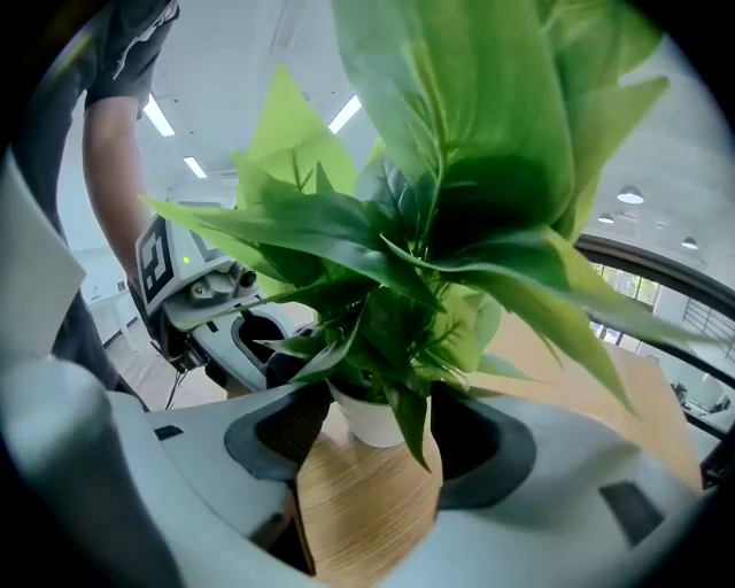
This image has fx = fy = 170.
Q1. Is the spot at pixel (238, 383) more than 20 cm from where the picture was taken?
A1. nope

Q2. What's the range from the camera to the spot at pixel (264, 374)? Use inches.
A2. 4.4 in

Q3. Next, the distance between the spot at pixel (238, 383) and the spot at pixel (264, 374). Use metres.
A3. 0.020 m

